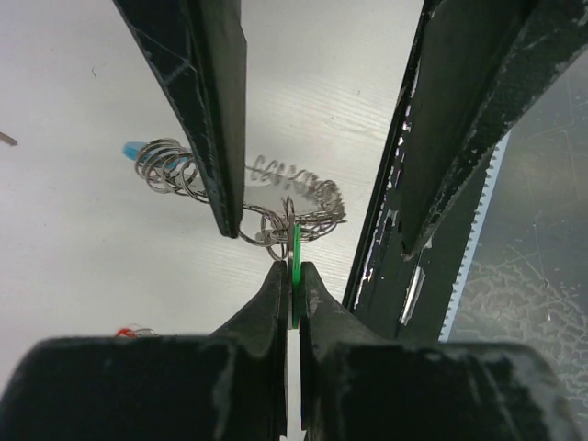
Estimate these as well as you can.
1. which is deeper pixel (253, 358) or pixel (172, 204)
pixel (172, 204)
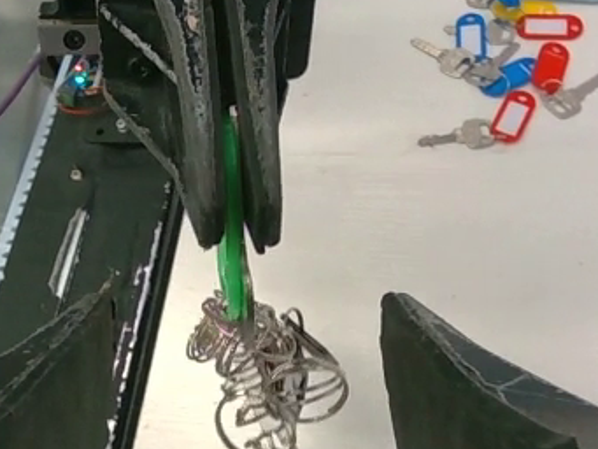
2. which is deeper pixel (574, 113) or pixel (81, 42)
pixel (574, 113)
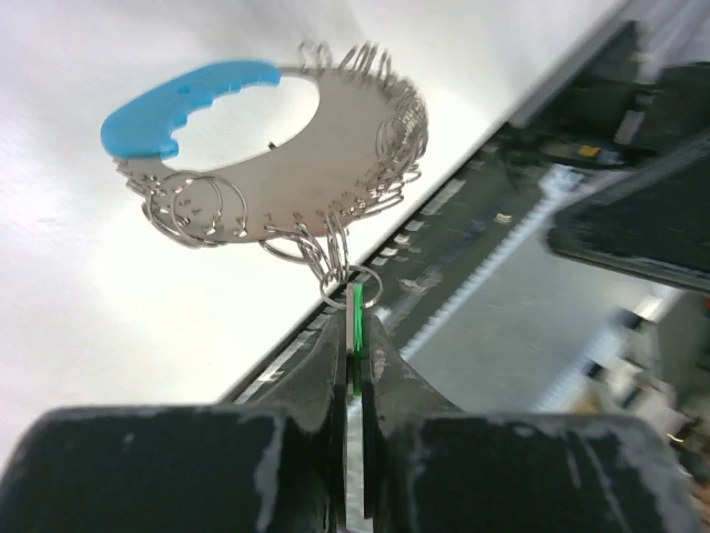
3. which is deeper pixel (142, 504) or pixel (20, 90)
pixel (20, 90)
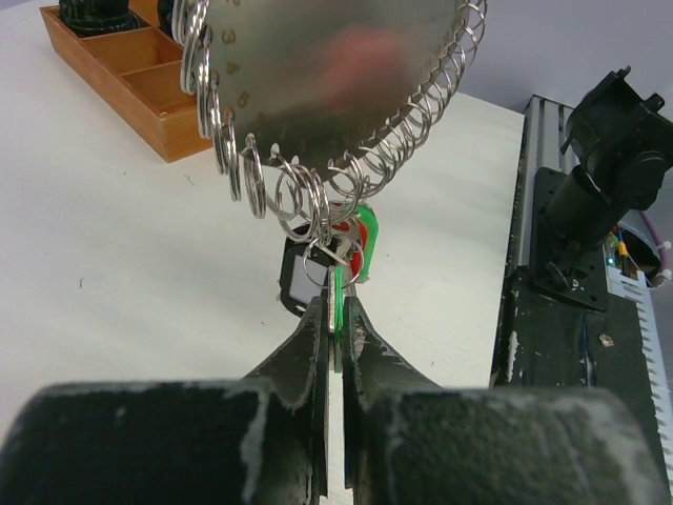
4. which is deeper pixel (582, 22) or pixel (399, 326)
pixel (582, 22)
